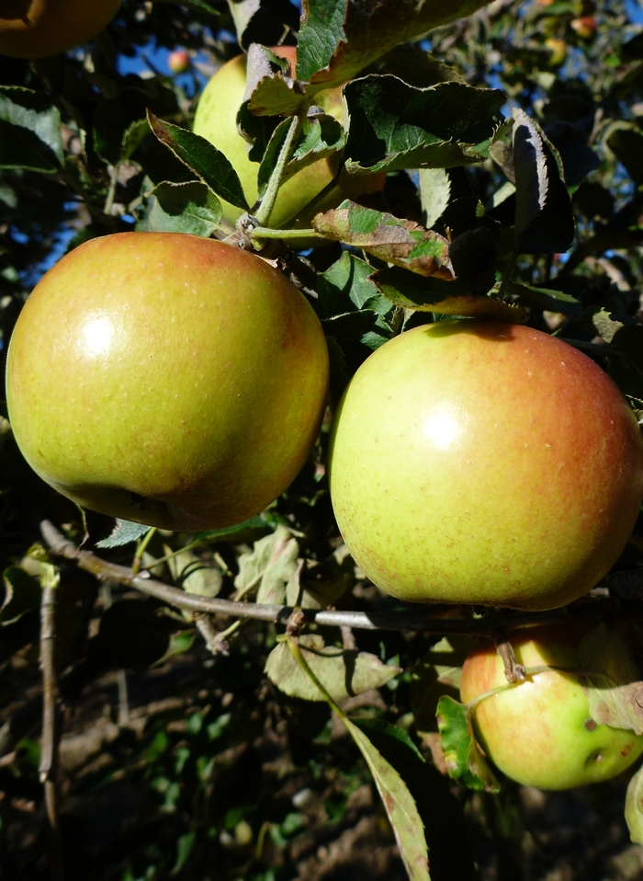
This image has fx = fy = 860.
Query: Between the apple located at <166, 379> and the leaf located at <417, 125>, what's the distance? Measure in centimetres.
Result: 9.2 cm.
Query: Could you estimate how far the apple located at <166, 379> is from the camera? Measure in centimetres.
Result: 20.0 cm.
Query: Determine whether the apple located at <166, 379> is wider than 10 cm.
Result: No.
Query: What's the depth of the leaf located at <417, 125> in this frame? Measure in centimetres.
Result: 22.0 cm.
